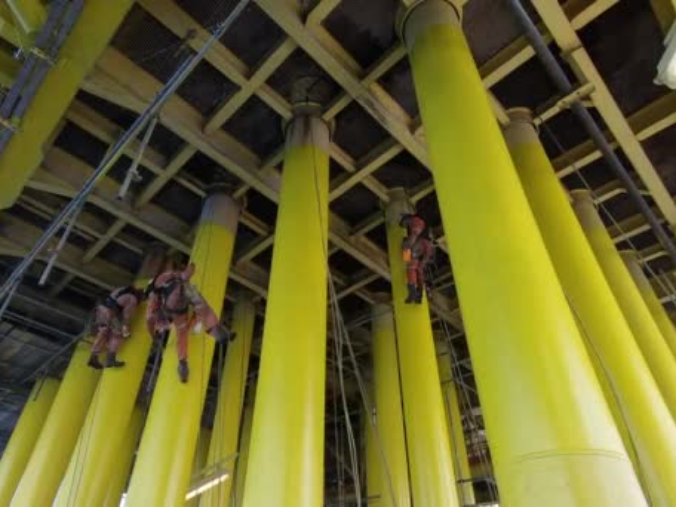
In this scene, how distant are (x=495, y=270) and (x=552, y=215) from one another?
298cm

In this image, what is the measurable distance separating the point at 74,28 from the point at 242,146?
2.47 m

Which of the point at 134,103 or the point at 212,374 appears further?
the point at 212,374

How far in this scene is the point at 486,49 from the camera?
5.79 m

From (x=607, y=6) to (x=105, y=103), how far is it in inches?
253

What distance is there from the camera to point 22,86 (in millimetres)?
4996

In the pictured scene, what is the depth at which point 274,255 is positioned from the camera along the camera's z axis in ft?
15.2

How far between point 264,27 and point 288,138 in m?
1.33

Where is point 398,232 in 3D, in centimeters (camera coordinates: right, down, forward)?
(92, -33, 716)

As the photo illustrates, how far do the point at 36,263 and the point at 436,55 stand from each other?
8415 mm

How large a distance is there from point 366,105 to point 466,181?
3.07 m

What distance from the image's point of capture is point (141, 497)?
4.67 m

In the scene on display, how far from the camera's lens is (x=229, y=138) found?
6.46 metres

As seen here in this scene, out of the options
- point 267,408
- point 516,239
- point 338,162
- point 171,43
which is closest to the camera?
point 516,239

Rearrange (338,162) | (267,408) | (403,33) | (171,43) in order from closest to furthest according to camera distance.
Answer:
(267,408)
(403,33)
(171,43)
(338,162)

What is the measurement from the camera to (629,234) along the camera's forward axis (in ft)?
27.0

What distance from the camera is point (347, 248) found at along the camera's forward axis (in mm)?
7962

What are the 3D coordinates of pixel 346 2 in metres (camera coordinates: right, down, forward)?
(0.09, -2.90, 5.30)

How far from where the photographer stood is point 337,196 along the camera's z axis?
23.5 ft

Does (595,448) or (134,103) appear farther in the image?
(134,103)

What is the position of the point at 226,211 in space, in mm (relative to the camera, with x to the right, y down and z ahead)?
(-1695, -637, 6852)

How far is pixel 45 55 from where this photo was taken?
15.3 feet

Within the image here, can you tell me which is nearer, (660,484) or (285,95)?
(660,484)
